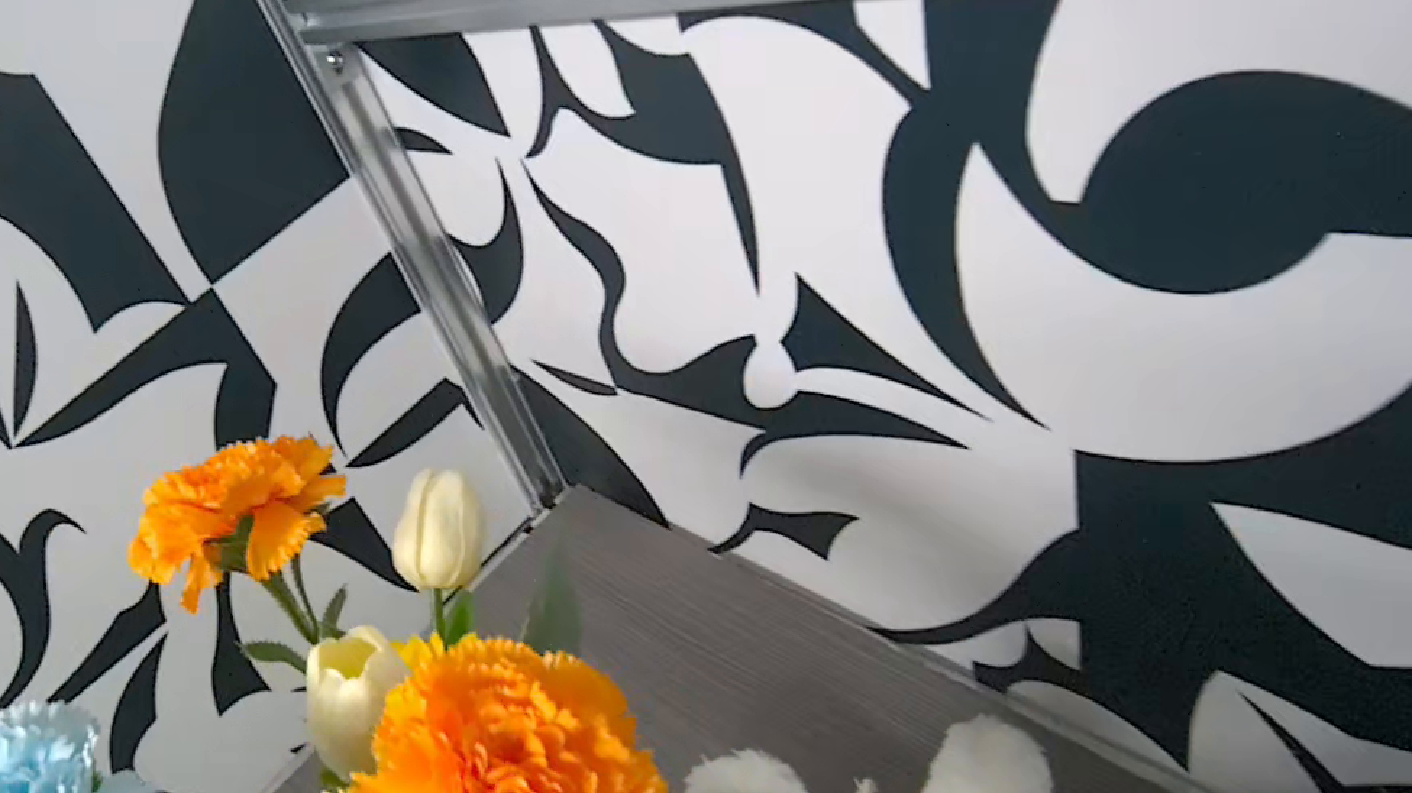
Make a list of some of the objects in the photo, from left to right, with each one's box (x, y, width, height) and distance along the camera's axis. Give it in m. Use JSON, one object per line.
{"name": "orange carnation flower", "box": [129, 438, 217, 176], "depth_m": 0.342}
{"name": "white tulip", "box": [307, 627, 100, 150], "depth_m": 0.274}
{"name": "white tulip", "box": [391, 469, 96, 123], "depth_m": 0.361}

